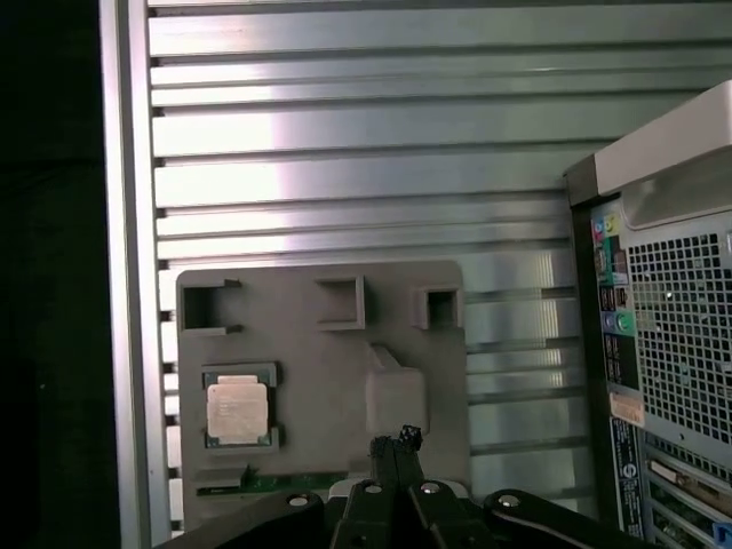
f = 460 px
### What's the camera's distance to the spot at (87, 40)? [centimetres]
Around 117.7 cm.

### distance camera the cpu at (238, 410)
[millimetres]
The camera is 326 mm from the cpu at (238, 410).

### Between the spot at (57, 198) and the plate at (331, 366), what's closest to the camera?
The plate at (331, 366), I think.

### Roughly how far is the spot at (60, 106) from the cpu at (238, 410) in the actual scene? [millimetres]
About 1231 mm, straight-line.

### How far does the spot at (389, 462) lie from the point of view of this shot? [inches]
That's 5.7 in.

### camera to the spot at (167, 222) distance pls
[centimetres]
Somewhere near 35.0 cm.

